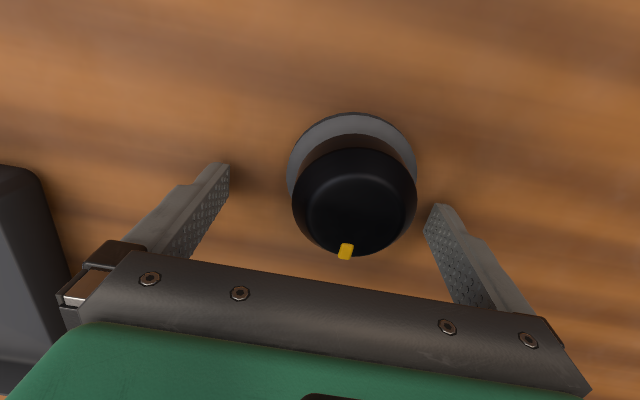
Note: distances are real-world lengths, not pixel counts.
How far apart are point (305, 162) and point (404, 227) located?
0.052 metres

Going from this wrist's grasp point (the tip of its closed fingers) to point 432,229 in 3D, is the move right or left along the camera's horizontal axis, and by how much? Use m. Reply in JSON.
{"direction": "right", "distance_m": 0.054}

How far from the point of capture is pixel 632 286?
0.633 feet

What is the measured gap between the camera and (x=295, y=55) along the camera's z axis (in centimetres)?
13.3

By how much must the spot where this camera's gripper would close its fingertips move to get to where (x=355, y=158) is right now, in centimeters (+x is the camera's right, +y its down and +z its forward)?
(0.8, -1.6, -4.7)

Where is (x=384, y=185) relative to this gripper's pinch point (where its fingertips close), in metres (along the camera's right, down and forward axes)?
(0.019, -0.005, -0.049)

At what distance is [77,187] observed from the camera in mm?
173

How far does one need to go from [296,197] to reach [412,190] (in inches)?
1.93

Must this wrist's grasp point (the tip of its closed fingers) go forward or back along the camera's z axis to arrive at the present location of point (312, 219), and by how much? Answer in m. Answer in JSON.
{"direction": "back", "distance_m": 0.039}

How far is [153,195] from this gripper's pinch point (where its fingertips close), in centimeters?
10.3

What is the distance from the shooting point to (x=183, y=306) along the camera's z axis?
0.064m

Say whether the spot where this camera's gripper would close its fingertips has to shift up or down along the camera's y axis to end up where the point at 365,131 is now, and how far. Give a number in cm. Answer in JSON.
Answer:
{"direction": "up", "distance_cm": 3.2}

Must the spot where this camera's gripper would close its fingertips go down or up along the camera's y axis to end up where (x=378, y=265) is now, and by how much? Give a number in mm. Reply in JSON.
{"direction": "down", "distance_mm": 43}

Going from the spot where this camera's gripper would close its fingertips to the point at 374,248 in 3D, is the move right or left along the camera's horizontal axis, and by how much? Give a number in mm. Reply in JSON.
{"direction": "right", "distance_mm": 18}

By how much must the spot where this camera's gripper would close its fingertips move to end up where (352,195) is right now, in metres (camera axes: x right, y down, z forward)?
(0.007, -0.001, -0.046)

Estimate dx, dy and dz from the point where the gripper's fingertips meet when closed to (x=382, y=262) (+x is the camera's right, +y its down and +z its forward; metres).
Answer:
(0.034, 0.040, 0.027)

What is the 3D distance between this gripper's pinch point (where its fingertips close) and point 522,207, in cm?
10.7

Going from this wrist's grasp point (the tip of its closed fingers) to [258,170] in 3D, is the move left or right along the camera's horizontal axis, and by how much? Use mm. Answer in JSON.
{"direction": "left", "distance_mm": 39}

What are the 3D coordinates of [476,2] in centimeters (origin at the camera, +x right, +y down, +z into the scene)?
(6.3, -8.0, 12.1)

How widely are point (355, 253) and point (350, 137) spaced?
0.051 meters
